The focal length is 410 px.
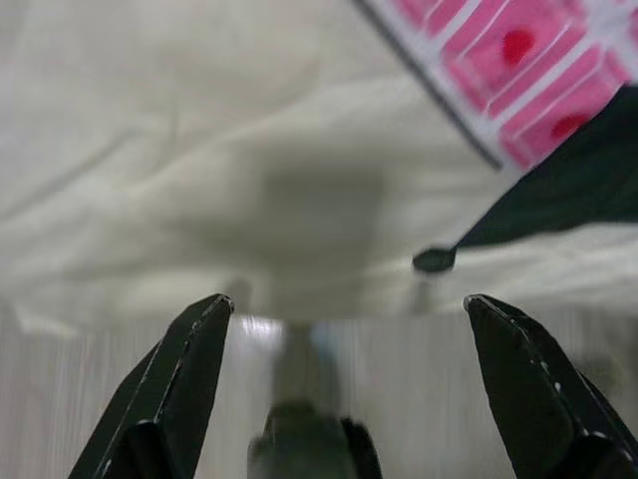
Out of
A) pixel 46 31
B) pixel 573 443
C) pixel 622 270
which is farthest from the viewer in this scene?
pixel 622 270

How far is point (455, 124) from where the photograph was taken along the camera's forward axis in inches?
5.73

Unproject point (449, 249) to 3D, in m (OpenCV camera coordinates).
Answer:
(0.058, 0.006, 0.187)

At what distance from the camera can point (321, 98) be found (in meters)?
0.14

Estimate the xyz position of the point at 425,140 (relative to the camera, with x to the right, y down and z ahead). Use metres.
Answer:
(0.038, -0.036, 0.150)

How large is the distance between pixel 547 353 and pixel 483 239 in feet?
0.35

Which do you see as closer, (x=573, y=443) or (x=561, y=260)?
(x=573, y=443)

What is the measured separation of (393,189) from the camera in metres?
0.16

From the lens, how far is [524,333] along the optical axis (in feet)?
0.28

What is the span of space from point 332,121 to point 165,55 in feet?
0.19

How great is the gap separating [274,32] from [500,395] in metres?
0.12

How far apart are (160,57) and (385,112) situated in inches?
3.00

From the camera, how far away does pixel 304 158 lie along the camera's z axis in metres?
0.15

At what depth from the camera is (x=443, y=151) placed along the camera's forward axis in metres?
0.15

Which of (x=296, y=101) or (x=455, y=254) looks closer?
(x=296, y=101)

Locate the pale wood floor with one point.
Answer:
(75,384)

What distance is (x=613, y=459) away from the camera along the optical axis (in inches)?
2.57

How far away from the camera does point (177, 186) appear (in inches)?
6.10
